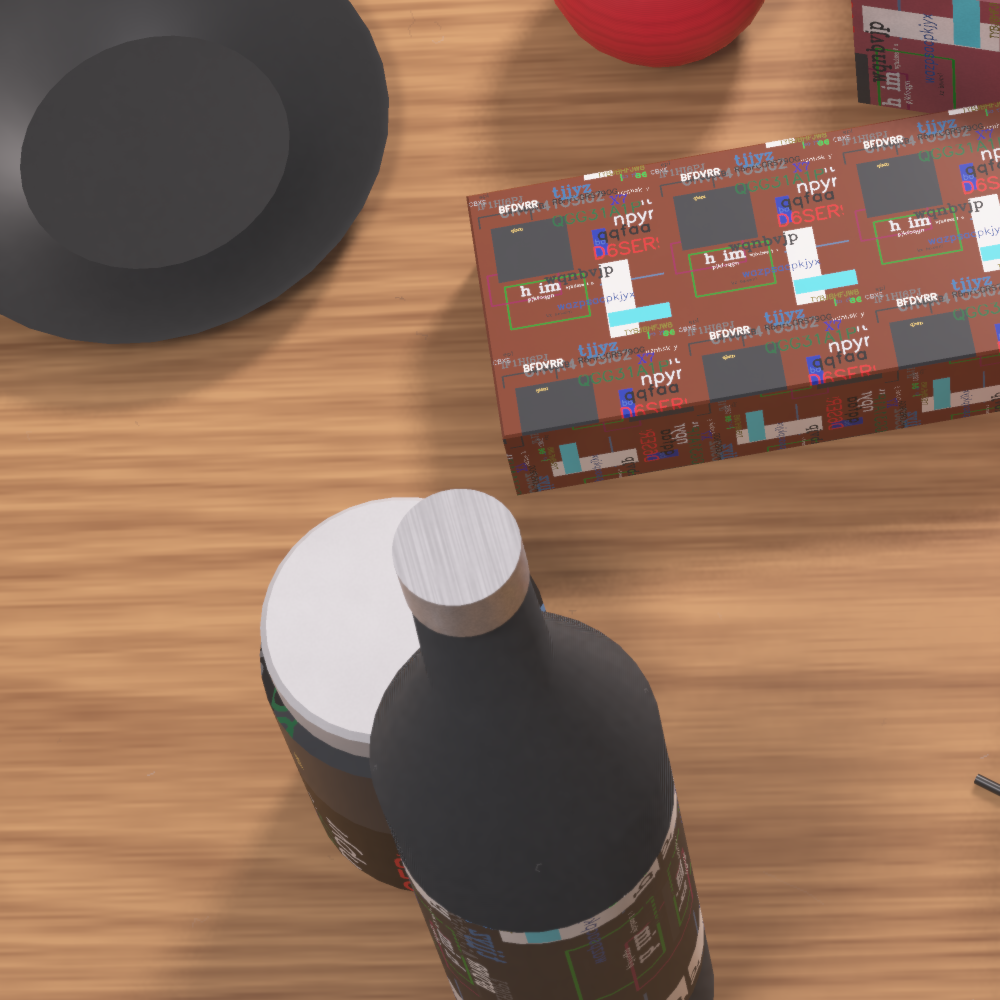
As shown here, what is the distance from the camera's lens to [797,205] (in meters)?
1.206

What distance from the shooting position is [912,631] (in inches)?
46.39

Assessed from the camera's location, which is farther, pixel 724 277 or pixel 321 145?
pixel 321 145

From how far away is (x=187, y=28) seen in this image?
1309 millimetres

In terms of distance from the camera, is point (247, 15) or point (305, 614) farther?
point (247, 15)

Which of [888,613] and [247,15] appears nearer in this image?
[888,613]

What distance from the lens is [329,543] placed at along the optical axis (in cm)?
108.7

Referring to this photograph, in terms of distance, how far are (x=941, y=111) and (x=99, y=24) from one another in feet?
0.958

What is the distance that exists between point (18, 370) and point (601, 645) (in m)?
0.359

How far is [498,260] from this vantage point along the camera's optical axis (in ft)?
3.971

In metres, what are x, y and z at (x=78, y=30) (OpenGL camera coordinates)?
(-0.146, 0.162, -1.310)

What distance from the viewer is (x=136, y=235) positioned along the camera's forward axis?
127.4 cm

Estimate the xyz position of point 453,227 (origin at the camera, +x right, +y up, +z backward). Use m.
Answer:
(-0.016, 0.091, -1.265)

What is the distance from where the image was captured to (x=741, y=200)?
47.62 inches

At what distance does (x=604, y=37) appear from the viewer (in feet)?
4.098

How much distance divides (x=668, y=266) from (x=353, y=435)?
0.389 feet

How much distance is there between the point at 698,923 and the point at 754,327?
0.208m
